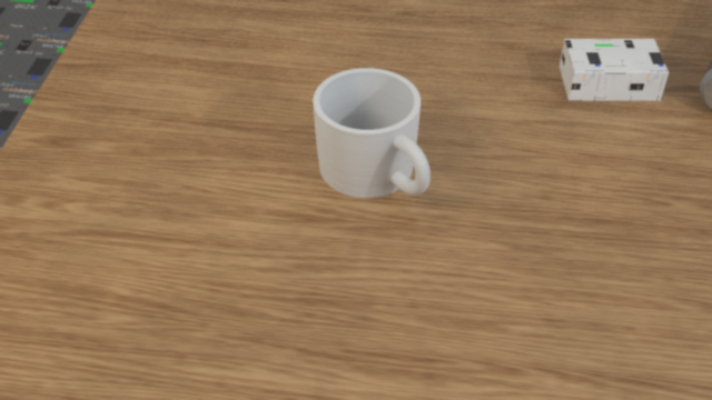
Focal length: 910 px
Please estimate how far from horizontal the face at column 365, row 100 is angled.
Approximately 88 degrees
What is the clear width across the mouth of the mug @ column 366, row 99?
Approximately 6.7 cm
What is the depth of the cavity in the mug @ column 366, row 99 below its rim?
Approximately 5.9 cm
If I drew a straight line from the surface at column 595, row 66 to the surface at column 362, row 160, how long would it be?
Approximately 22.4 cm
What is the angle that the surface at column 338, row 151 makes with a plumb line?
Approximately 2 degrees
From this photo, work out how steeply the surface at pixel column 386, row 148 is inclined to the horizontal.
Approximately 88 degrees
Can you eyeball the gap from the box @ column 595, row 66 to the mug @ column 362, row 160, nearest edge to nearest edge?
Approximately 14.6 cm
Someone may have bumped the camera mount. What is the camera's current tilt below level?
Approximately 44 degrees
